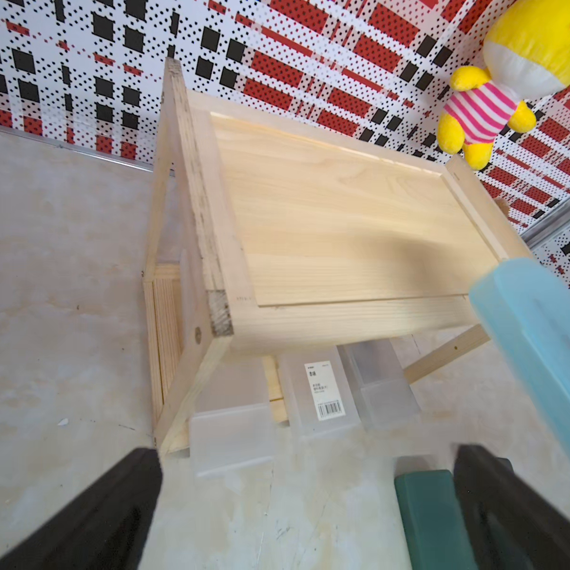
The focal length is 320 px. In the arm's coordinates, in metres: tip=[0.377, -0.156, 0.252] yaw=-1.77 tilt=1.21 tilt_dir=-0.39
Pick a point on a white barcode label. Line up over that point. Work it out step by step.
White barcode label: pixel (327, 400)
Going straight down, the gripper lands at: (174, 531)
Offset right in the picture ≈ 0.120 m
Offset up in the picture ≈ 0.104 m
Picture right, in the arm's axes = (cos(yaw), sin(yaw)) = (cos(-1.77), sin(-1.77)) = (-0.198, -0.980)
Picture up, in the arm's axes = (-sin(yaw), cos(yaw)) = (0.980, -0.198)
Move = offset right × picture right + offset up × picture up = 0.120 × (-0.198, -0.980) + 0.104 × (0.980, -0.198) = (0.078, -0.138) m
New position = tip + move = (0.377, -0.156) + (0.078, -0.138) = (0.455, -0.294) m
Distance to move = √(0.078² + (-0.138)²) = 0.159 m
Already lined up (within 0.02 m)? 0.159 ≥ 0.02, so no
